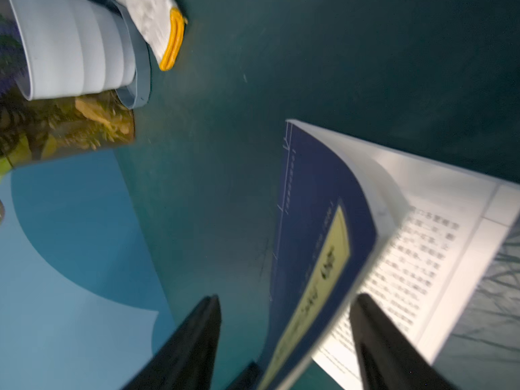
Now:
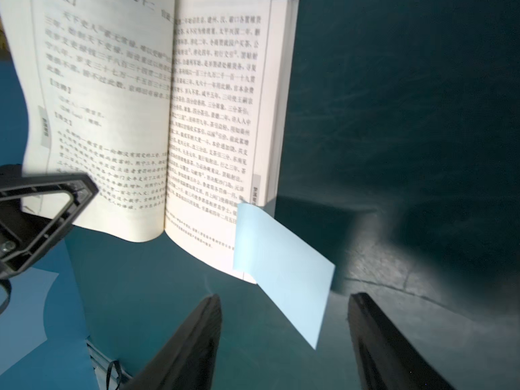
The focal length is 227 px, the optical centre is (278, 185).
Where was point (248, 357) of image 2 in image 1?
out of view
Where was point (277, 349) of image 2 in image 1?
out of view
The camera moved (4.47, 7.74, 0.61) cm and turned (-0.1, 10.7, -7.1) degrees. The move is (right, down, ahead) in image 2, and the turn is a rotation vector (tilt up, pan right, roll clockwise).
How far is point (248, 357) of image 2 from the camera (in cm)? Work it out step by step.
Match in image 1: out of view, so can't triangulate
Depth by eye ≈ 19.4 cm
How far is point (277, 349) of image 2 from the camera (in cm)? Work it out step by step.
Match in image 1: out of view, so can't triangulate
Depth by eye ≈ 17.2 cm
